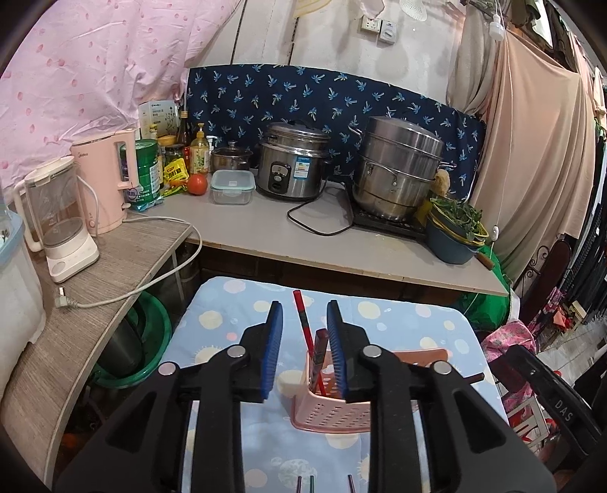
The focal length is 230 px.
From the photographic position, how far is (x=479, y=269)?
2.292 ft

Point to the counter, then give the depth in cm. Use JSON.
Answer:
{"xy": [304, 235], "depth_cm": 64.9}

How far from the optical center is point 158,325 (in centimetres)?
55.4

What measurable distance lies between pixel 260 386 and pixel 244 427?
29.2 centimetres

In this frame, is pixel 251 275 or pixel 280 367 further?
pixel 251 275

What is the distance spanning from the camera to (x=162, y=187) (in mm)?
741

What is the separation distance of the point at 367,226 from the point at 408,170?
0.769 ft

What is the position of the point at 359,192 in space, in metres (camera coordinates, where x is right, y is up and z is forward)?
(0.188, 0.181, 0.762)

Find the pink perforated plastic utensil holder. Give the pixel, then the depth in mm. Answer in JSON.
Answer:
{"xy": [334, 412], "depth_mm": 210}

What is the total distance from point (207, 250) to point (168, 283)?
16.3 cm

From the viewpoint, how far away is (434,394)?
5.3cm

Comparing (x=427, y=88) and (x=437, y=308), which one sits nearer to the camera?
(x=437, y=308)

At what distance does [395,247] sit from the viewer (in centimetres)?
69.6

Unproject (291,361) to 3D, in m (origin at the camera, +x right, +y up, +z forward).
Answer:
(-0.021, -0.198, 0.364)

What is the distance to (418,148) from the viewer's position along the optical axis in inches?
23.32

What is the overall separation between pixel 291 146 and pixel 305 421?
73.2 cm

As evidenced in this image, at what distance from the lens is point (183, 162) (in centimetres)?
75.4

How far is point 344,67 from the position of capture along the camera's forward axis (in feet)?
2.767

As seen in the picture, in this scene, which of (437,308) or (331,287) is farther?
(331,287)
